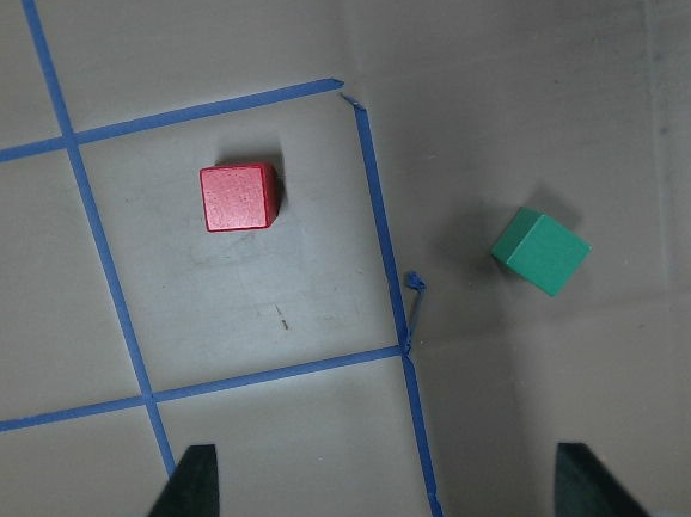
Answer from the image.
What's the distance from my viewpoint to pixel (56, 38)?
43.9 centimeters

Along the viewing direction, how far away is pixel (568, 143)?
46.1 centimeters

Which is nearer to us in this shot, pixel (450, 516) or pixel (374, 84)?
pixel (374, 84)

